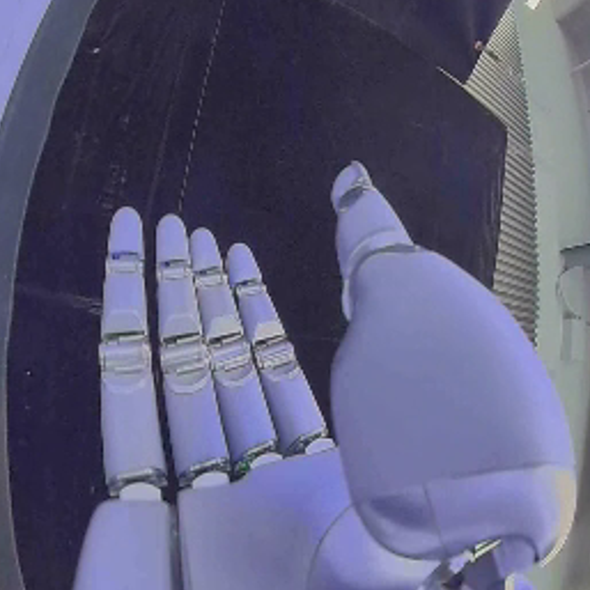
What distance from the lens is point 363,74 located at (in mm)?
837

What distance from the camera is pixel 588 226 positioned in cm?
158.8

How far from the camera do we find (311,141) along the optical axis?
2.633 feet

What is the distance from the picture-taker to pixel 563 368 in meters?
1.365

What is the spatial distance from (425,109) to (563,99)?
5.863 ft

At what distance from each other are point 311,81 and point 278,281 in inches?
17.97

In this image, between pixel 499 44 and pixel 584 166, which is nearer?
pixel 499 44

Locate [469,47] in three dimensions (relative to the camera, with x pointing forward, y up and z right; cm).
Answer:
(91.4, 76.3, 65.0)

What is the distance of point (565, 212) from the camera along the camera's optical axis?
1.456m

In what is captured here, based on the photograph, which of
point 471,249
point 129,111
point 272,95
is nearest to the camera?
point 129,111

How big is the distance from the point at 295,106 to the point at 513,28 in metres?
1.726

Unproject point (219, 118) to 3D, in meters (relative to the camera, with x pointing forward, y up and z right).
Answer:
(0.734, 0.354, -0.200)

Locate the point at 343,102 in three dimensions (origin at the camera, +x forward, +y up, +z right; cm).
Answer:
(82.3, 44.6, 13.1)

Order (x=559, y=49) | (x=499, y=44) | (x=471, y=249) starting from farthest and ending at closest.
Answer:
(x=559, y=49), (x=499, y=44), (x=471, y=249)

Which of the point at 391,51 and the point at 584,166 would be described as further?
the point at 584,166

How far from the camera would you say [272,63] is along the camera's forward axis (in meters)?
0.757

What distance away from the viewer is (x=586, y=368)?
146.4 centimetres

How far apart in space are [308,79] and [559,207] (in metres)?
1.695

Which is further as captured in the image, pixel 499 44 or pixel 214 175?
pixel 499 44

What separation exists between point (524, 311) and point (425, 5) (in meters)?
1.194

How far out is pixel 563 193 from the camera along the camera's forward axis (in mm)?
1460

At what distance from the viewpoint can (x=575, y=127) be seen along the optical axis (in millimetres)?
1593

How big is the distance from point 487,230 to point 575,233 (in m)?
1.210
